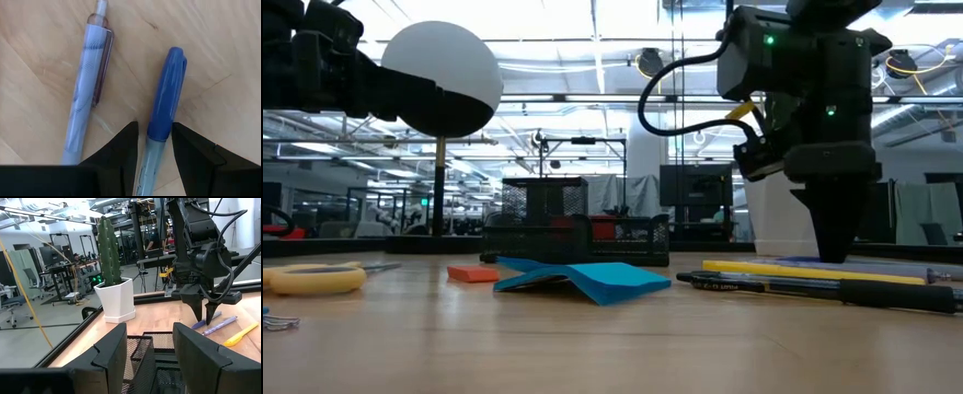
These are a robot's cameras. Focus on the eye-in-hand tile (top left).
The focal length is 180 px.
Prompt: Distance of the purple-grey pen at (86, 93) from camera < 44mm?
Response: No.

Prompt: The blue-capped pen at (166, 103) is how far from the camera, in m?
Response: 0.094m.

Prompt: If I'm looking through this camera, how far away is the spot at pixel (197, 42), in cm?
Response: 9.2cm.

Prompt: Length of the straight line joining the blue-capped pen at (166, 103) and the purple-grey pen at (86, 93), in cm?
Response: 4.4cm.

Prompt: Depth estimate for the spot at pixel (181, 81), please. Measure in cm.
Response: 9.3cm.

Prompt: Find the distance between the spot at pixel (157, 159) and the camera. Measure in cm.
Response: 10.7cm.

